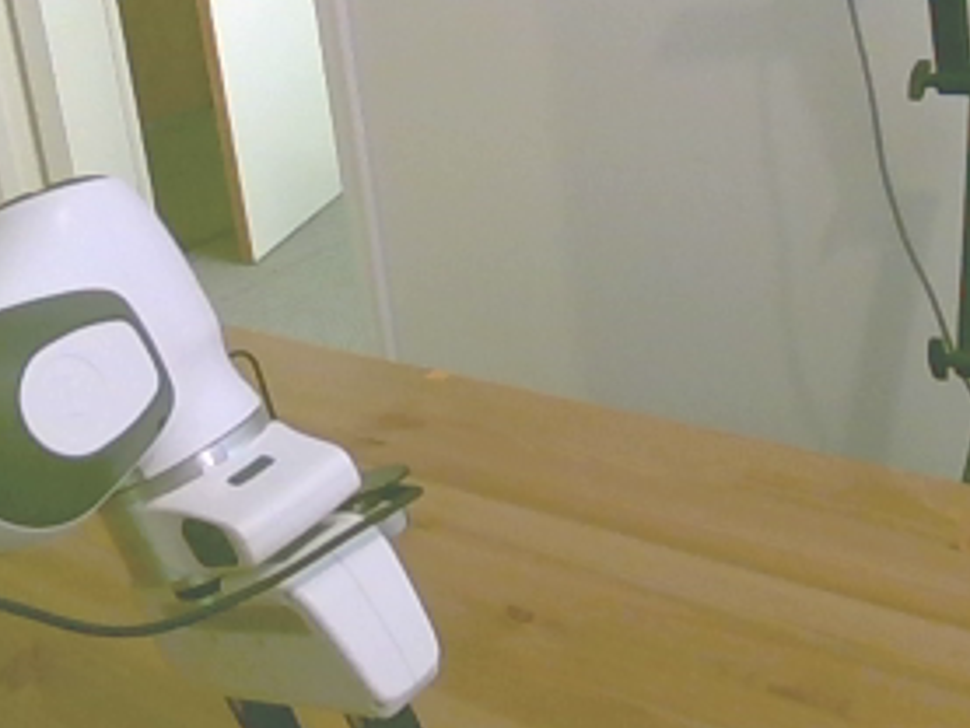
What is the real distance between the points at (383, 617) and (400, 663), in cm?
1.9
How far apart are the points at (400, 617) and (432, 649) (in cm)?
1.9
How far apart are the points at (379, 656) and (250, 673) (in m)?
0.107
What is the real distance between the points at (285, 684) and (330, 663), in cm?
5.2
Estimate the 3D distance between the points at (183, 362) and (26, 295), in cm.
7.9
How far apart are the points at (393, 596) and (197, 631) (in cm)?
14.1
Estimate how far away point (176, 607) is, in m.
0.667
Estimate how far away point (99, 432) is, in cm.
52.4
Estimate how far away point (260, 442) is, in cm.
60.6
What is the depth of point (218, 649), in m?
0.644
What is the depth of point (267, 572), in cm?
55.5
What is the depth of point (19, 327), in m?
0.519
